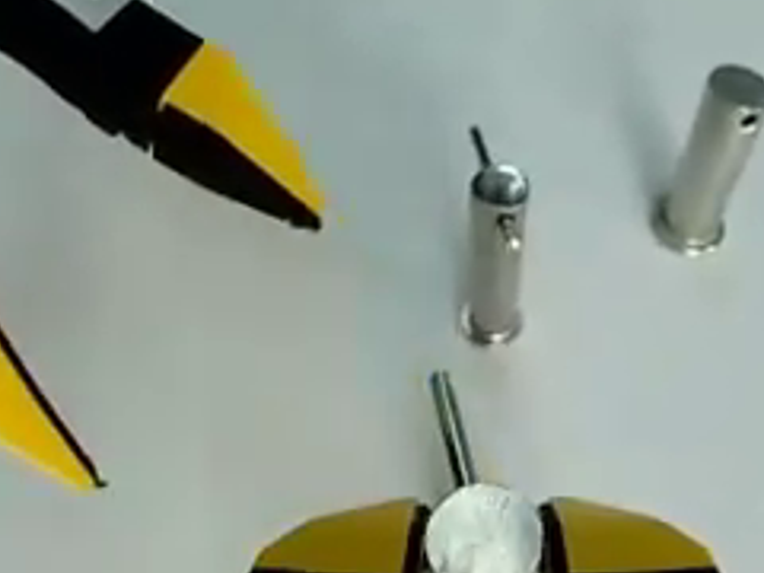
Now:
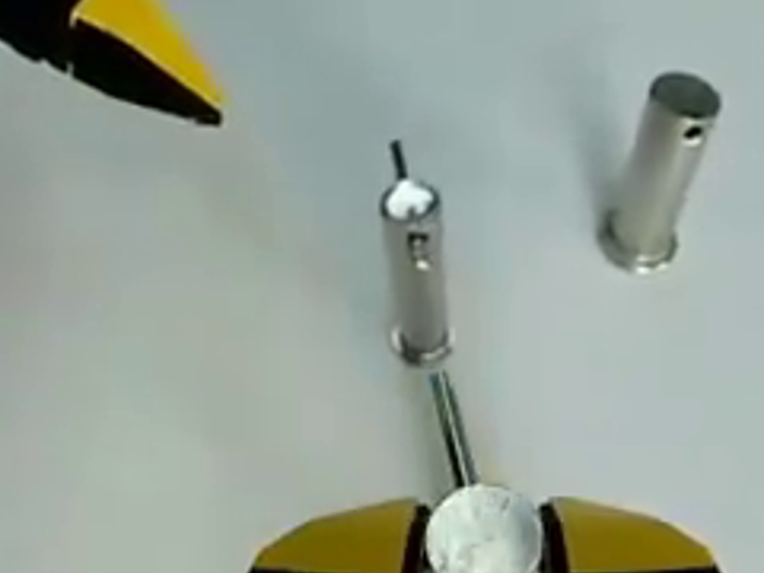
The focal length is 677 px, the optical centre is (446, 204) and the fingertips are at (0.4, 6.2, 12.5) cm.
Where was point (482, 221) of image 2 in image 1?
[540, 207]
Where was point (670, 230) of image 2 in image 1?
[718, 217]
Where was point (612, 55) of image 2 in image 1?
[647, 51]
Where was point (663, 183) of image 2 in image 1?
[716, 169]
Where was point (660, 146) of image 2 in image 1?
[716, 134]
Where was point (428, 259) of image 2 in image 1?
[518, 239]
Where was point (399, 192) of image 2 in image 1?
[492, 175]
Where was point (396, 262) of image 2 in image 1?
[477, 245]
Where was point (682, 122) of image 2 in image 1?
[739, 111]
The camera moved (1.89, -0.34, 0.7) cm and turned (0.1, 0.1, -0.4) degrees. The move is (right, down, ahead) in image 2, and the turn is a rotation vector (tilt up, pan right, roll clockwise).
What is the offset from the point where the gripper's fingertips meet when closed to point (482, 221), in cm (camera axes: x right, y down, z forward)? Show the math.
In image 1: (540, 207)
Lens distortion: small
Without the rotation = (540, 207) rotated by (-0.1, -0.1, 0.4) degrees = (539, 209)
Parallax in x = 539 - 482 = 57 px
Pixels from centre = 539 - 446 = 93 px
Depth = (focal length * move right - pixels from centre * move ahead) / parallax = (677 * 1.89 - 93 * 0.7) / 57 = (1279.53 - 65.1) / 57 = 1214.43 / 57 = 21.3 cm
Right of the camera = (x - centre x) * depth / focal length = (482 - 446) * 21.3 / 677 = 1.1 cm
Down from the camera = (y - centre y) * depth / focal length = (221 - 204) * 21.3 / 677 = 0.5 cm
From the fingertips = (right, down, depth) - fingertips = (1.1, 0.5, 21.3) - (0.4, 6.2, 12.5) = (0.7, -5.7, 8.8) cm
If I closed now, would that point be between the fingertips? no
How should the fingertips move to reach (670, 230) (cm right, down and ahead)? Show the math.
In image 1: (718, 217)
Lens distortion: too large to triangulate
Depth by eye ~ 19.7 cm
Right of the camera ~ 6.8 cm
Down from the camera ~ 0.8 cm
From the fingertips = (right, down, depth) - fingertips = (6.8, 0.8, 19.7) - (0.4, 6.2, 12.5) = (6.4, -5.4, 7.2) cm
If I closed now, would that point be between the fingertips? no
